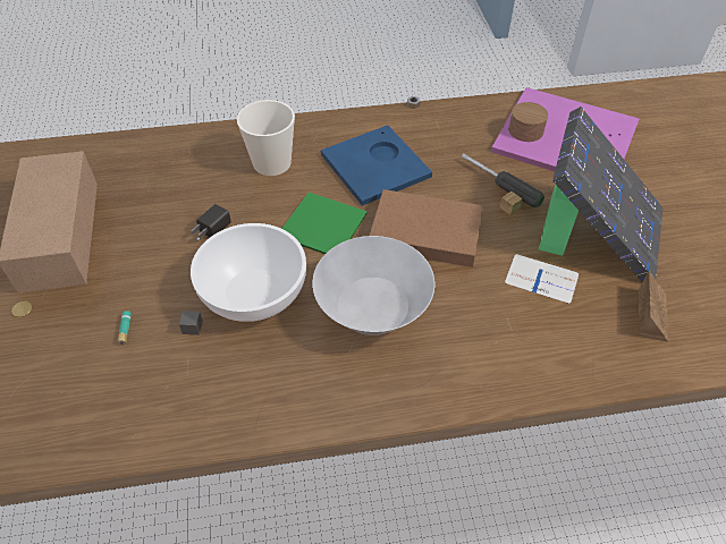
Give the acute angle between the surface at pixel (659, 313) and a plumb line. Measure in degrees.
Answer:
40°.
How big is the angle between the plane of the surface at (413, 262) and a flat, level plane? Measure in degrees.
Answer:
61°.
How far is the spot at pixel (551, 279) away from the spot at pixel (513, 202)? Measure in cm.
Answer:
12.9 cm.
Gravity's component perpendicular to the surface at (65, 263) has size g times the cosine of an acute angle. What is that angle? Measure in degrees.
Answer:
90°.
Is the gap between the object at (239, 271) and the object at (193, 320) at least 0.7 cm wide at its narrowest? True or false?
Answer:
True.
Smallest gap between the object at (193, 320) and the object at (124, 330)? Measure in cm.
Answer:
6.5 cm.
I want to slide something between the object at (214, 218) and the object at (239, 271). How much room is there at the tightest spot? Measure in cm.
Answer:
4.3 cm.
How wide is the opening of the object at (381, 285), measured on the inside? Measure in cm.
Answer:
14.4 cm.
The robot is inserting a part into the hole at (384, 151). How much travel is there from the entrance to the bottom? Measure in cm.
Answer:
0.9 cm.
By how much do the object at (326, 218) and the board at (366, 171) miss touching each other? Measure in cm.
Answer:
1.0 cm.
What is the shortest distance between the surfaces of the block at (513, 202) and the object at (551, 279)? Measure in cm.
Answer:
7.4 cm.
